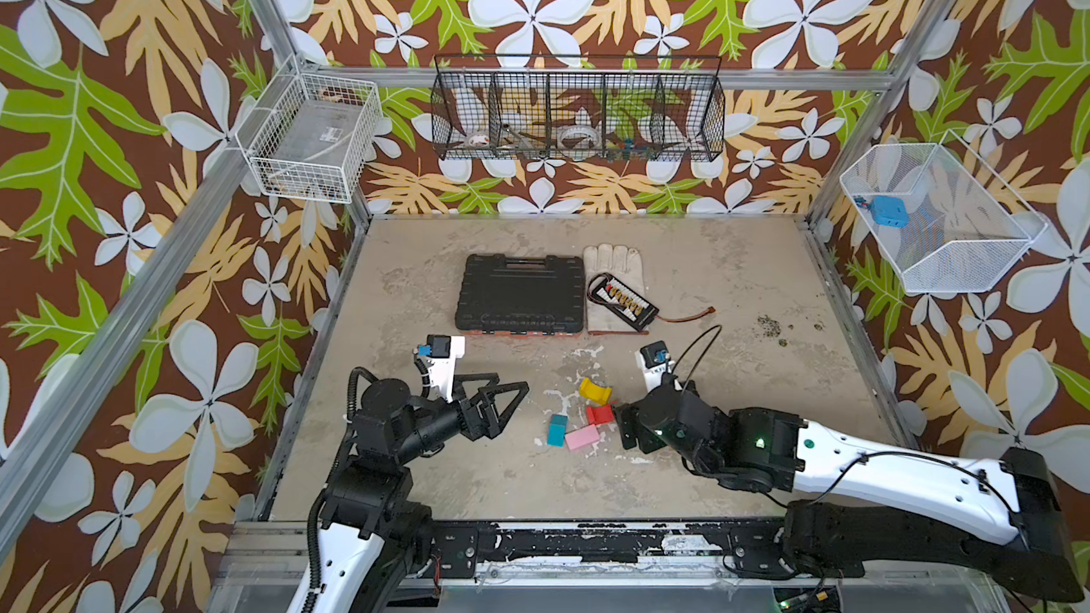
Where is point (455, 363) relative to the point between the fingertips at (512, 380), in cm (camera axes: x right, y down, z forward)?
-7.1, -4.0, -6.5
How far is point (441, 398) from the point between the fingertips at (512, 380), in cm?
11.0
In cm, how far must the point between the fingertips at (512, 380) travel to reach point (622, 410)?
17.4
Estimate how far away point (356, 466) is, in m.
0.590
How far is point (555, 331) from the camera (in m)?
0.974
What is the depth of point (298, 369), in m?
0.977
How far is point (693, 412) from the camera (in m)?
0.528
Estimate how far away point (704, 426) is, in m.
0.535
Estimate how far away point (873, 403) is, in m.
0.927
